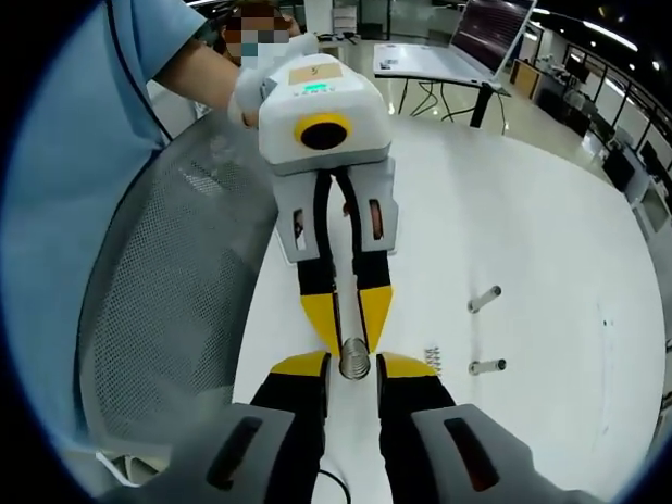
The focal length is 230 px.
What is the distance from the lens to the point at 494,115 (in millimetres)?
1939

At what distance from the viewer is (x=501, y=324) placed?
0.217m

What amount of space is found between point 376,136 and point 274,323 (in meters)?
0.221

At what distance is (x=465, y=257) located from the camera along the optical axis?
0.266 m

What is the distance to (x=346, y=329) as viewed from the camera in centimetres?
23.8

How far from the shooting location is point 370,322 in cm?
13.9

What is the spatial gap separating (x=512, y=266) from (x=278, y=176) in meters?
0.312

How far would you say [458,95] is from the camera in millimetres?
2021

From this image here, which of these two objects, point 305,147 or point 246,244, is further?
point 246,244

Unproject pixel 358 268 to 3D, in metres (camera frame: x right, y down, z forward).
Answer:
(0.013, 0.010, 0.138)

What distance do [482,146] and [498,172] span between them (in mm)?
89

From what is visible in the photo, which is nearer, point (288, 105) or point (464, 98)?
point (288, 105)

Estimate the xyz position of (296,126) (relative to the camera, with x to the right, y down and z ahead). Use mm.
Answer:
(-18, -54, 88)

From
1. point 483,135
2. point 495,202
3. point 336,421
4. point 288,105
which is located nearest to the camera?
point 288,105

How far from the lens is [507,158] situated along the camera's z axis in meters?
0.371

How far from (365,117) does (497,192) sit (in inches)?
14.05

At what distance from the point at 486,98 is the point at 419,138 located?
1.054 ft

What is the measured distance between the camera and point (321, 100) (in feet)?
0.266

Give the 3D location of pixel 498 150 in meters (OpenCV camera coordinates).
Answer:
(0.360, -0.232, 0.385)

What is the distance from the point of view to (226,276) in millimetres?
282

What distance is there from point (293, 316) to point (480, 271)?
23.9 centimetres

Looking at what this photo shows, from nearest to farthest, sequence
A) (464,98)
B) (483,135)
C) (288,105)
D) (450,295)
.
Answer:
(288,105) < (450,295) < (483,135) < (464,98)

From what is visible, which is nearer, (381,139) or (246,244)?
(381,139)
